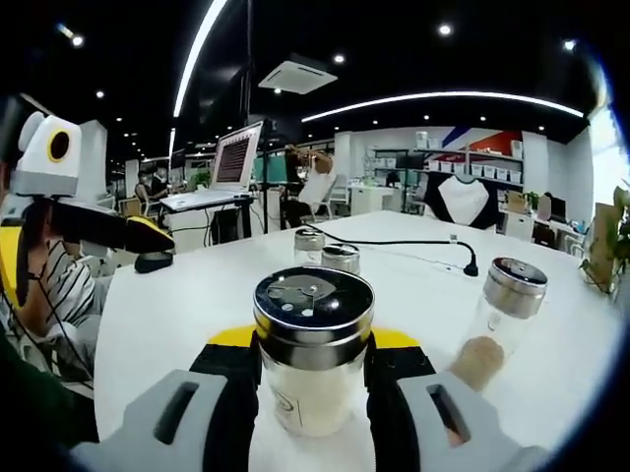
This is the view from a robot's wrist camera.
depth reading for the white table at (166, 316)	217 millimeters.
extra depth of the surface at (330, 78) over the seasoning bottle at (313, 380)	2336 millimeters.
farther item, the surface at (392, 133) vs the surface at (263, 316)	The surface at (392, 133).
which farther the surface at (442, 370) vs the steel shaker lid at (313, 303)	The surface at (442, 370).
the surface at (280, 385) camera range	81 millimeters.
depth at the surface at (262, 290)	91 millimeters.
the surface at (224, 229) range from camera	2250 millimeters.
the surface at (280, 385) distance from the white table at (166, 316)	233 millimeters.
